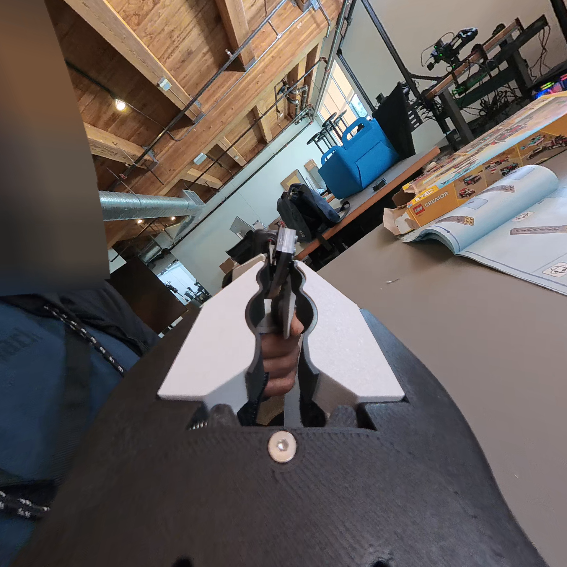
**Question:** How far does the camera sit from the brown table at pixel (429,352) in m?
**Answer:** approx. 0.223 m

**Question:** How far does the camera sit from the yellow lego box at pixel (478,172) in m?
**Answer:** approx. 0.379 m

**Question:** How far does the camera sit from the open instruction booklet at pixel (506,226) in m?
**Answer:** approx. 0.279 m

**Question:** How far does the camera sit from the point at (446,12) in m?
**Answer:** approx. 2.557 m

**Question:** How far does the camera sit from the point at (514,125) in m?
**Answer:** approx. 0.409 m

